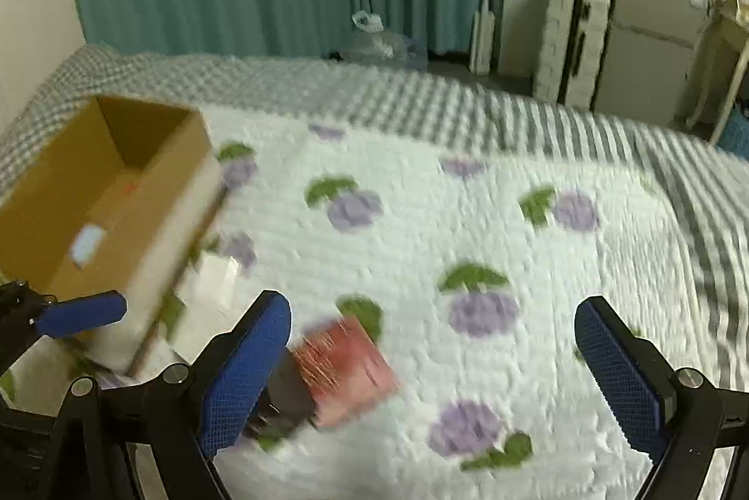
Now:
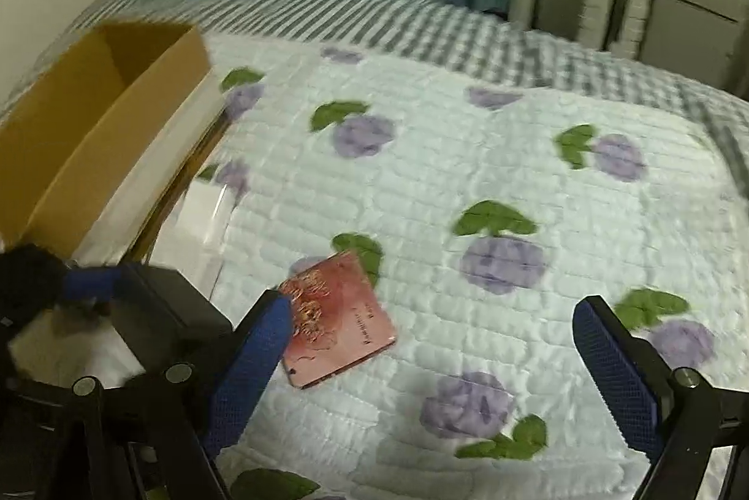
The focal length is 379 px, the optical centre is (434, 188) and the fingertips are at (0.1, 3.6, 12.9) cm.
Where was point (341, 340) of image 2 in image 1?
[353, 387]
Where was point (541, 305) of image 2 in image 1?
[517, 344]
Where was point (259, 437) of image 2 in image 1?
[294, 473]
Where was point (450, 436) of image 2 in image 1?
[453, 454]
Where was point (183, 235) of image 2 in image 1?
[205, 300]
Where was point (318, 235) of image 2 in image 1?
[326, 302]
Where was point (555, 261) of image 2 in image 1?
[525, 307]
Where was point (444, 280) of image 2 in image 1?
[435, 331]
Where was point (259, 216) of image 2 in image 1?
[269, 285]
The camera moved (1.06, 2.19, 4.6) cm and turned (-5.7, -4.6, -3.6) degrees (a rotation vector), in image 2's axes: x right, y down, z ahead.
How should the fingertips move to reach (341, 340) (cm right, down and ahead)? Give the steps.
In image 1: (353, 387)
Lens distortion: too large to triangulate
Depth: about 19.4 cm
Right of the camera: about -5.1 cm
Down from the camera: about 8.4 cm
From the fingertips = (right, down, depth) - fingertips = (-5.1, 8.4, 19.4) - (0.1, 3.6, 12.9) = (-5.2, 4.8, 6.5) cm
Between the fingers? no
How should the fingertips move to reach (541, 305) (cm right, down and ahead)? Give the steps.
In image 1: (517, 344)
Lens distortion: small
Corrected for the turn = (517, 344) rotated by (5.7, 4.6, 3.6) degrees = (537, 310)
Shift in y = 310 - 305 = 5 px, too small to triangulate
Depth: about 19.9 cm
Right of the camera: about 6.0 cm
Down from the camera: about 6.5 cm
From the fingertips = (right, down, depth) - fingertips = (6.0, 6.5, 19.9) - (0.1, 3.6, 12.9) = (5.9, 2.9, 7.0) cm
Between the fingers? no
